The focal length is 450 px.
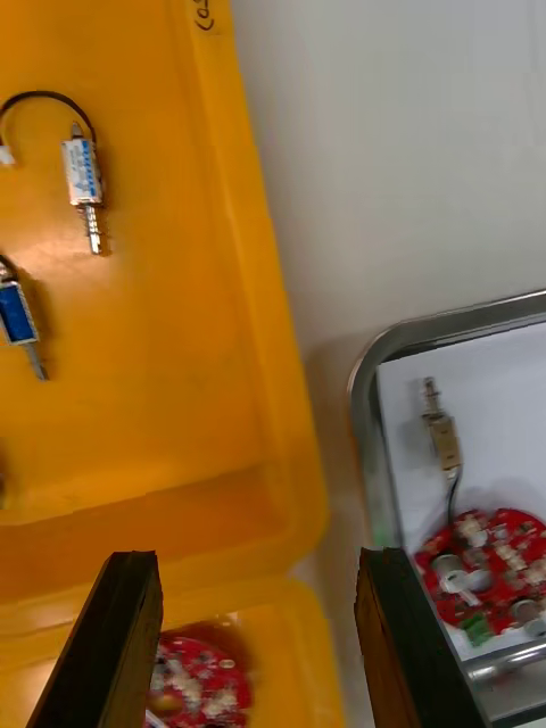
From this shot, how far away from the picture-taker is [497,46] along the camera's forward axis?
0.782 feet

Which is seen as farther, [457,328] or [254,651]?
[254,651]

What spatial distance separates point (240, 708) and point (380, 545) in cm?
13.0

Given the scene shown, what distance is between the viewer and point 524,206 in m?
0.253

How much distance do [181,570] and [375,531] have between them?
10.6 cm

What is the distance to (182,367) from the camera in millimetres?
243

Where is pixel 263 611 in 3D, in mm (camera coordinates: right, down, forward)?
(1, 157, 269)

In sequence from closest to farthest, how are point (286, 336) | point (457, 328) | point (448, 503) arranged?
1. point (286, 336)
2. point (457, 328)
3. point (448, 503)

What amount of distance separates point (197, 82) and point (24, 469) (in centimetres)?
20.9

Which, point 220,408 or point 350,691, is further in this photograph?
point 350,691

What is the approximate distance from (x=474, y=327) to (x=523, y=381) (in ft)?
0.237

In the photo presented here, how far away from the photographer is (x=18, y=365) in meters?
0.233

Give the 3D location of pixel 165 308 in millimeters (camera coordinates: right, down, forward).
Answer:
(-51, -23, 237)

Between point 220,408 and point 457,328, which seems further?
point 220,408

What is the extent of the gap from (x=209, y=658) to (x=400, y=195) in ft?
0.927

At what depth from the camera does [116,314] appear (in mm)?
235

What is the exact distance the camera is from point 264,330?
0.588 ft

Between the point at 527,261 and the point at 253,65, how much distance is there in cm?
18.7

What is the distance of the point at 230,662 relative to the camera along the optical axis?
10.06 inches

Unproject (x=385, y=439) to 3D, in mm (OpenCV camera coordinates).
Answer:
(71, 50, 258)

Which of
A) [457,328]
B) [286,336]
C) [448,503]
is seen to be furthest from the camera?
[448,503]

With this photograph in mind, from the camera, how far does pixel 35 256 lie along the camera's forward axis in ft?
0.742

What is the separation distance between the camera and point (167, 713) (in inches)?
10.50
